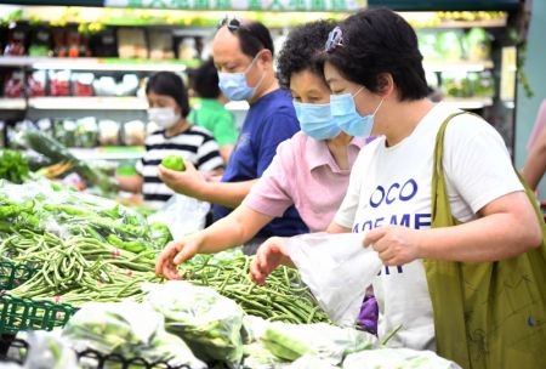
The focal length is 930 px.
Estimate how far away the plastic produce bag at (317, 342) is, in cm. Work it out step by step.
Edge pixels: (248, 343), (375, 342)
Physical size ≈ 27.7 cm
Size in the image = sqrt((375 - 248)^2 + (343 - 342)^2) = 127 px
Distance from the camera = focal length * physical size / size in the image = 930 * 27.7 / 127 = 202.8 cm
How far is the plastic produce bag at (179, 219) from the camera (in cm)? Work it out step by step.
Edge pixels: (166, 202), (201, 229)
Physical size ≈ 23.3 cm
Size in the image = sqrt((201 - 166)^2 + (229 - 202)^2) = 44 px
Distance from the camera = focal length * physical size / size in the image = 930 * 23.3 / 44 = 492.5 cm
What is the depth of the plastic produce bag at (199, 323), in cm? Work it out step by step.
Edge pixels: (143, 297), (243, 354)
Physical size ≈ 23.0 cm
Size in the image = sqrt((243 - 143)^2 + (354 - 297)^2) = 115 px
Distance from the camera = focal length * physical size / size in the image = 930 * 23.0 / 115 = 186.0 cm
